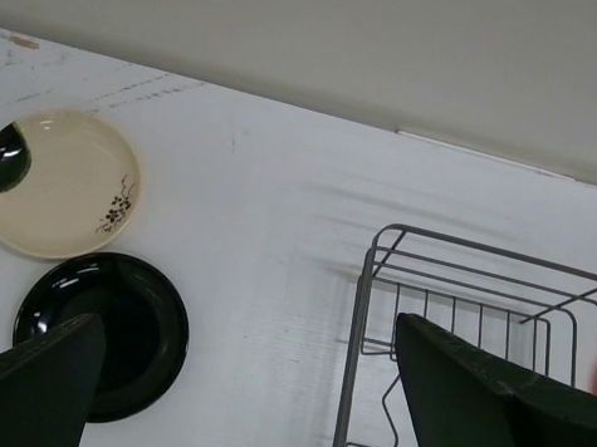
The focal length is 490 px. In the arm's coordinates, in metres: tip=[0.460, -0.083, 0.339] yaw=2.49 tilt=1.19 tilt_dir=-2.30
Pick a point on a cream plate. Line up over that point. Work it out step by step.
Cream plate: at (55, 182)
Where the gripper would land: (196, 389)
Offset right in the image ≈ -0.141 m
Offset up in the image ≈ 0.193 m
Image right, in the arm's axes = (cos(yaw), sin(yaw)) = (cos(2.49), sin(2.49)) = (-0.795, 0.606)
Image up, in the arm's axes = (-sin(yaw), cos(yaw)) = (-0.606, -0.795)
Move = offset right × image right + offset up × image up = -0.141 × (-0.795, 0.606) + 0.193 × (-0.606, -0.795) = (-0.005, -0.239) m
Target = tip + move = (0.460, -0.083) + (-0.005, -0.239) = (0.455, -0.322) m
Length of the move = √((-0.005)² + (-0.239)²) = 0.239 m
Lined up already (within 0.02 m)? 0.239 ≥ 0.02, so no
